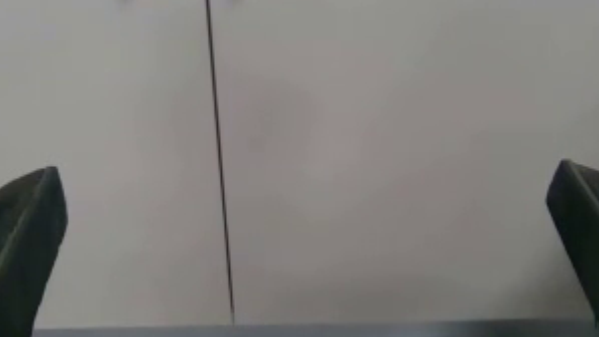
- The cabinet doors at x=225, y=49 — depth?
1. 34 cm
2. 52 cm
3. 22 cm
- 2. 52 cm
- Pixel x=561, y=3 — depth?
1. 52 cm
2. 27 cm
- 1. 52 cm
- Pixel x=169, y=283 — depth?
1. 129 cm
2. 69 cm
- 2. 69 cm
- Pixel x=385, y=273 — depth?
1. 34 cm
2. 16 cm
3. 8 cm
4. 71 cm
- 4. 71 cm
